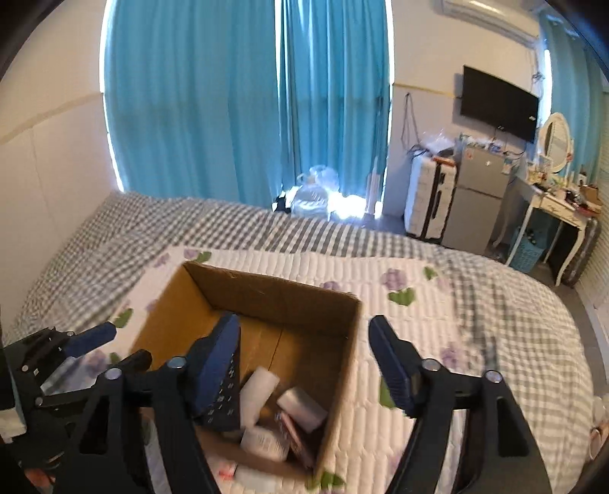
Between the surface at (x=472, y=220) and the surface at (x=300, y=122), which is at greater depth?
the surface at (x=300, y=122)
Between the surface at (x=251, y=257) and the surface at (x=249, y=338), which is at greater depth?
the surface at (x=251, y=257)
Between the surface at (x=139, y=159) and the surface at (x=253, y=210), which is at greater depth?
the surface at (x=139, y=159)
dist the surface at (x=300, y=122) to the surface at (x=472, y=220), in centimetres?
164.9 centimetres
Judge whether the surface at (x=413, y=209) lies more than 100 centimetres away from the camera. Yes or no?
yes
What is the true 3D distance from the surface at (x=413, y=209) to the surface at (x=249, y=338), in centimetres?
153.0 centimetres
